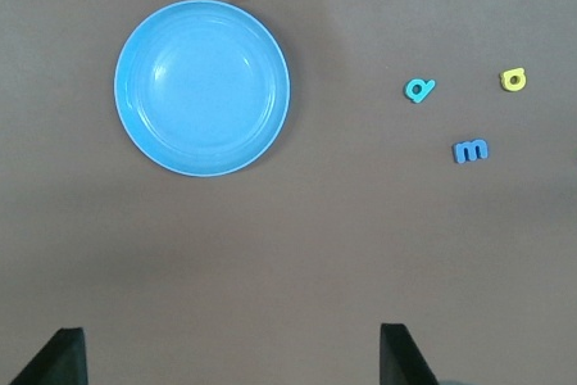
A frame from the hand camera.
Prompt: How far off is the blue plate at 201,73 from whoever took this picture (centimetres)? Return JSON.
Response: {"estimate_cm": 58}

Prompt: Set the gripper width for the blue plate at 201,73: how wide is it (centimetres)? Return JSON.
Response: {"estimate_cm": 20}

